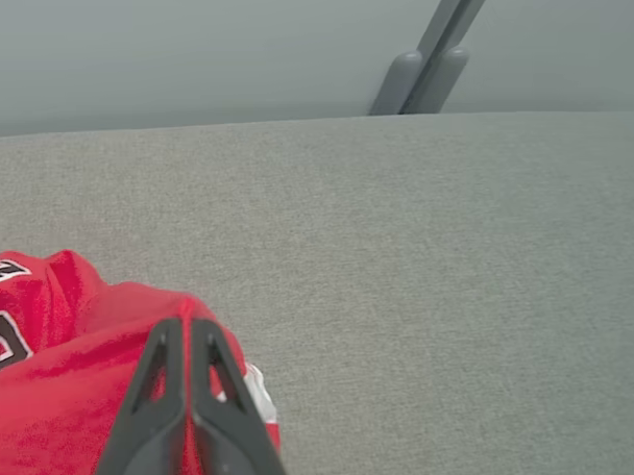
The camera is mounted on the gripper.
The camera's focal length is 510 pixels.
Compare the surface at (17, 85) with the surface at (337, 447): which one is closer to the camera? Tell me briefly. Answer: Should be the surface at (337, 447).
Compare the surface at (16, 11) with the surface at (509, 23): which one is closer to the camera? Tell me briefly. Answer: Should be the surface at (16, 11).
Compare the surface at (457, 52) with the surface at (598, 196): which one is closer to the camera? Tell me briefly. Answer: Should be the surface at (598, 196).
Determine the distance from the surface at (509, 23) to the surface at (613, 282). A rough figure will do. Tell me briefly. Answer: Around 464 mm.
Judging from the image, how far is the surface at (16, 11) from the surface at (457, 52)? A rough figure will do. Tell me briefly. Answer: About 567 mm, straight-line.
